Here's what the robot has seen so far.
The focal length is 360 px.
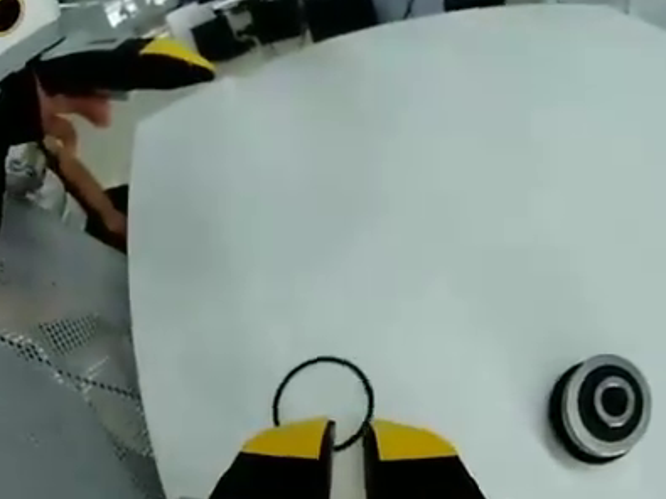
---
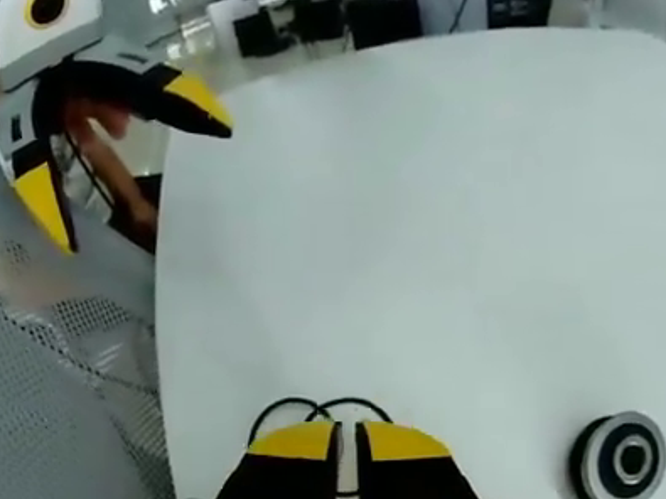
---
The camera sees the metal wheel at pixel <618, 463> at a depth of 8.0 centimeters.
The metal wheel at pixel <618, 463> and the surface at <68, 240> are 23.6 centimeters apart.
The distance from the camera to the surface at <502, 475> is 10.7 centimeters.
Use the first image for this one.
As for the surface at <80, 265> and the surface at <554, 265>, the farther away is the surface at <80, 265>.
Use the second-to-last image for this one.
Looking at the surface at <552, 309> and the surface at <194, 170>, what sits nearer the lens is the surface at <552, 309>.
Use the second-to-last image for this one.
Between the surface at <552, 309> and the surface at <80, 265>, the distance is 28.1 centimeters.
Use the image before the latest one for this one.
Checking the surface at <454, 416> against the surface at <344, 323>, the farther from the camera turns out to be the surface at <344, 323>.
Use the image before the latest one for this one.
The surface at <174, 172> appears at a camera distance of 29.1 centimeters.
